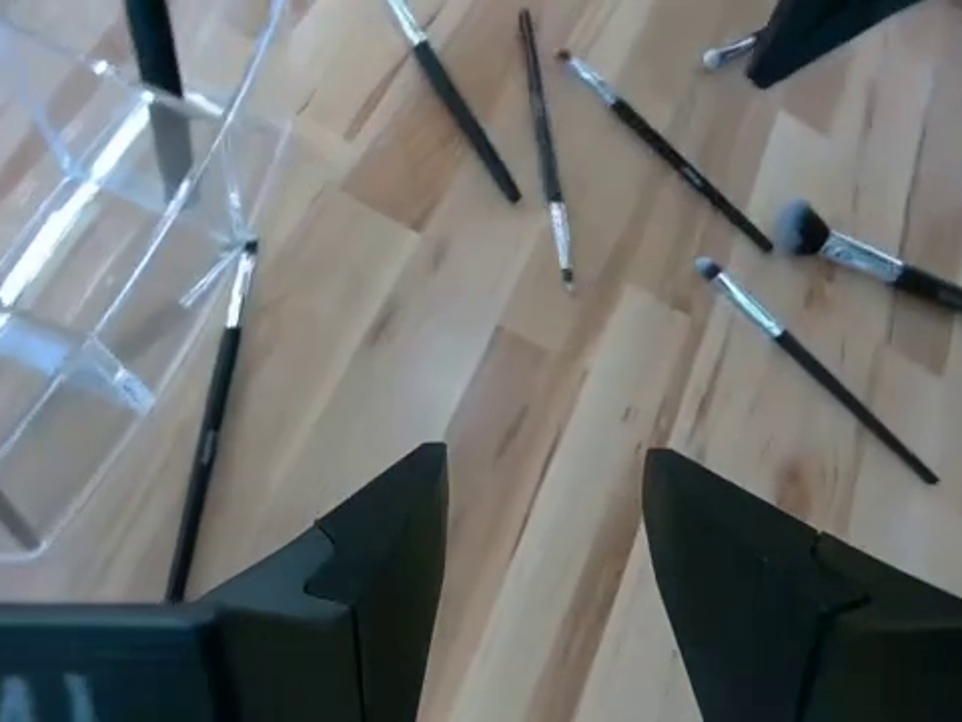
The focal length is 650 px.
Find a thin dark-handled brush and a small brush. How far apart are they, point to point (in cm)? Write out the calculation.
Thin dark-handled brush: at (710, 271), depth: about 30.3 cm
Small brush: at (804, 237), depth: about 31.1 cm
Offset across the image: about 5.1 cm
Depth offset = 31.1 - 30.3 = 0.8 cm
Straight-line distance = sqrt(offset across the image^2 + depth offset^2) = sqrt(5.1^2 + 0.8^2) = 5.2 cm
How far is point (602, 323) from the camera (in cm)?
28.1
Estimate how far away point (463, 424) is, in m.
0.252
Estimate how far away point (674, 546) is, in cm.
9.2
